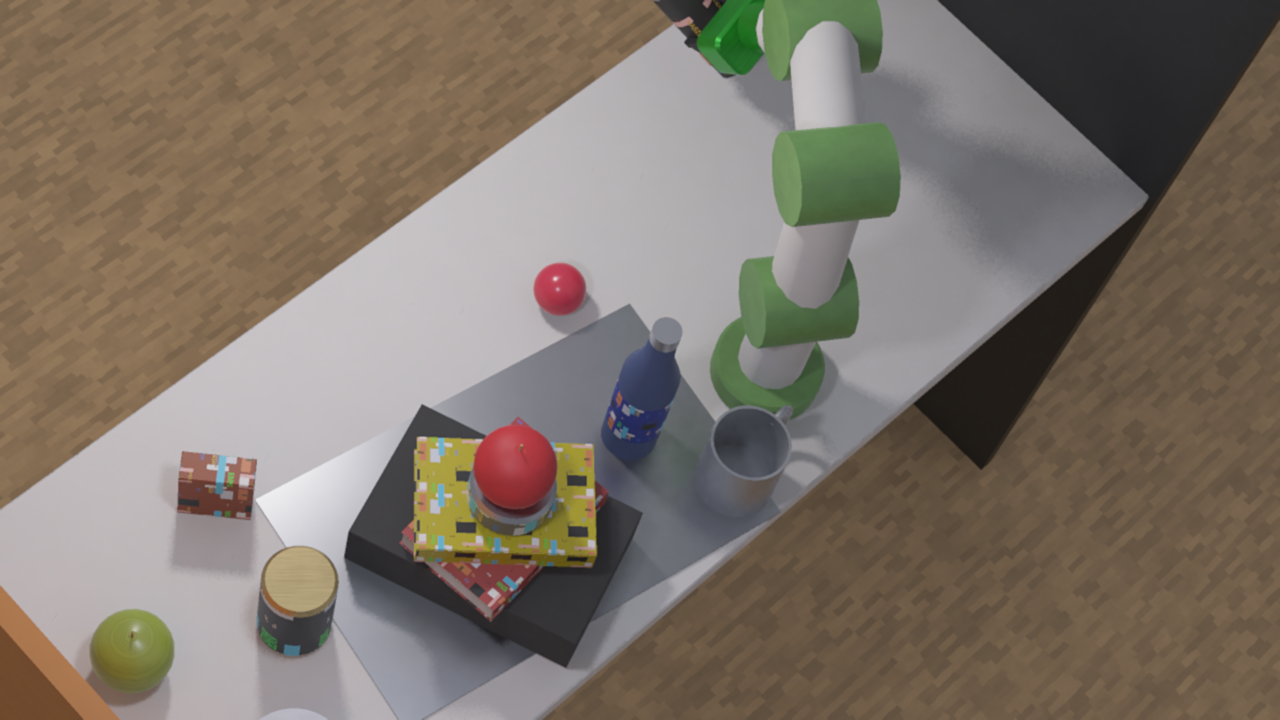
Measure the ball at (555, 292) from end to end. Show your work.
Real size ≈ 5.6 cm
Edge pixels: (541, 307), (578, 270)
Apparent size = √((578 − 541)² + (307 − 270)²) = 52 px
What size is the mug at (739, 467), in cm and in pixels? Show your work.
Real size ≈ 11.7 cm
Edge pixels: (720, 513), (765, 409)
Apparent size = √((765 − 720)² + (513 − 409)²) = 113 px
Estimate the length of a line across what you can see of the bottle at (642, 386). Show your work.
Real size ≈ 5.9 cm
Edge pixels: (618, 377), (673, 398)
Apparent size = √((673 − 618)² + (398 − 377)²) = 59 px
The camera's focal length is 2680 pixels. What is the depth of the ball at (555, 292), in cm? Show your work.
Distance = focal length × real size / apparent size = 2680 × 5.6 / 52 = 288.6 cm
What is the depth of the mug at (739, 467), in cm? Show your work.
Distance = focal length × real size / apparent size = 2680 × 11.7 / 113 = 277.5 cm
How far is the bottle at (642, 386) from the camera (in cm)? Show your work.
Distance = focal length × real size / apparent size = 2680 × 5.9 / 59 = 268.0 cm
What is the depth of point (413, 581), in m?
2.66
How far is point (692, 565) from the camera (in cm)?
275.1
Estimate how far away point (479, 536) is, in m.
2.59
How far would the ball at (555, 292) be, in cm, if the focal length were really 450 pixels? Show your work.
Distance = focal length × real size / apparent size = 450 × 5.6 / 52 = 48.5 cm
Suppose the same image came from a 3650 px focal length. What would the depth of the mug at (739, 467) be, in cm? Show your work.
Distance = focal length × real size / apparent size = 3650 × 11.7 / 113 = 377.9 cm
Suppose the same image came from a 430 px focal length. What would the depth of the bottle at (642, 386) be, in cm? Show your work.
Distance = focal length × real size / apparent size = 430 × 5.9 / 59 = 43.0 cm
